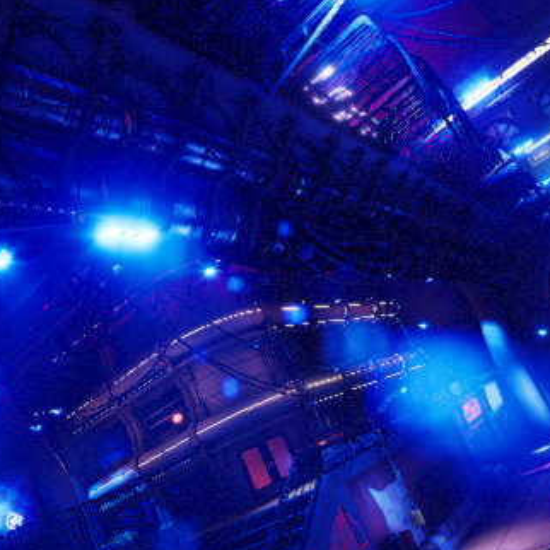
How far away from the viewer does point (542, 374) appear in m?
41.2

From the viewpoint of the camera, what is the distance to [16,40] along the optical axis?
6.90 m

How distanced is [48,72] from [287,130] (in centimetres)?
526

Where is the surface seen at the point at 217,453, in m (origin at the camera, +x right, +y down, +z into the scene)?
(-2.91, 9.04, 27.10)

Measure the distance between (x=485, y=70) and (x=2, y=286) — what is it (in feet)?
143

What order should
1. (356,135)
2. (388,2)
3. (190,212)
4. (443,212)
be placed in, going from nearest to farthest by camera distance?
(190,212) → (388,2) → (356,135) → (443,212)

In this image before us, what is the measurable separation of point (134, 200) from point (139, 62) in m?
2.28

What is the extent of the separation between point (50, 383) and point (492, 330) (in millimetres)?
29972

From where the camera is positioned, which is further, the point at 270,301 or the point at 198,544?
the point at 270,301

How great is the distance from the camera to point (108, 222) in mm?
5765

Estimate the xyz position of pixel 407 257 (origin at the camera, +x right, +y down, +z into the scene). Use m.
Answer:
(4.98, -0.63, 20.86)

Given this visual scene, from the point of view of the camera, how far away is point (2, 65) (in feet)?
23.5

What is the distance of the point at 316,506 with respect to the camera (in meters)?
16.3

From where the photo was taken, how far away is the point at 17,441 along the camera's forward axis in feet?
79.8

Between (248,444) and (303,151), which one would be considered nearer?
(303,151)

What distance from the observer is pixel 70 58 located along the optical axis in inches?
302

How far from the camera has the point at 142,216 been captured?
9.92 metres

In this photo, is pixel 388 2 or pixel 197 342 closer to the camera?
pixel 388 2

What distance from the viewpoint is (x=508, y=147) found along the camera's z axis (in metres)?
46.0

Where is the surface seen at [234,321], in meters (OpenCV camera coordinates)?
(-2.12, 2.50, 28.29)

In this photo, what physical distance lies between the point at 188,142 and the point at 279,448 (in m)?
21.0

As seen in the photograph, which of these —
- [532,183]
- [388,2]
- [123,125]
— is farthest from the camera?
[532,183]

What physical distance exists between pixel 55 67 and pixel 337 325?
99.6 ft
